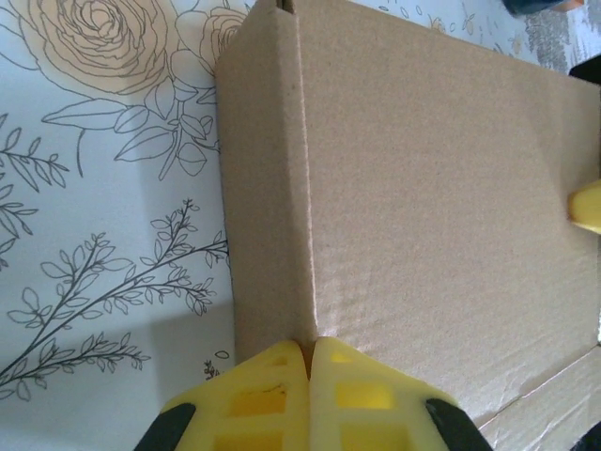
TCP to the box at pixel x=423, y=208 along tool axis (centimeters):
4
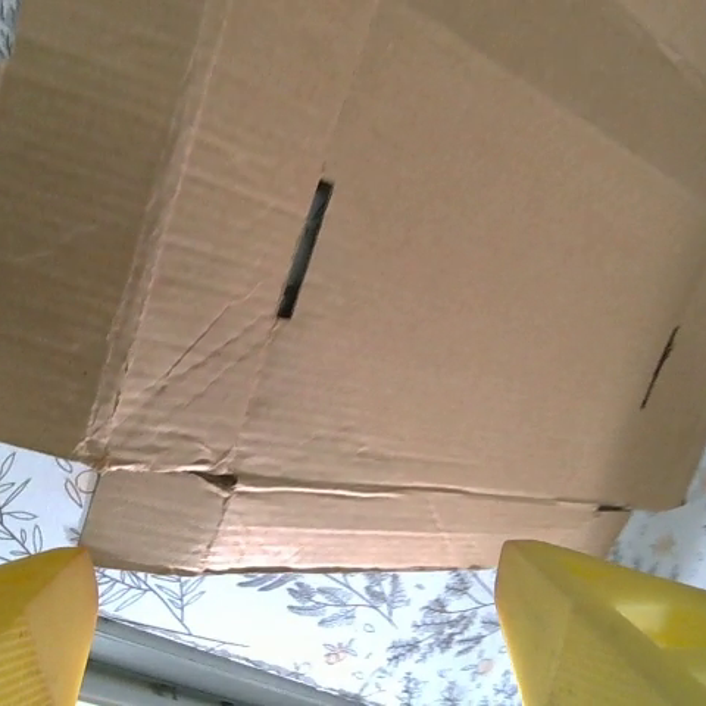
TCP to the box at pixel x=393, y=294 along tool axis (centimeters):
10
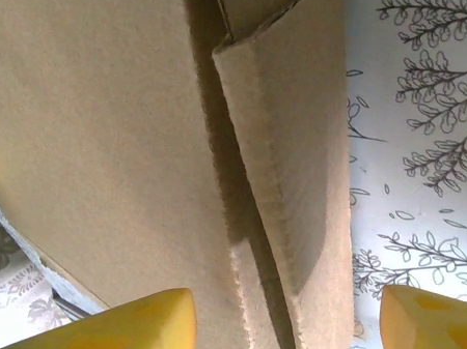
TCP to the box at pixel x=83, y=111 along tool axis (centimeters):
2
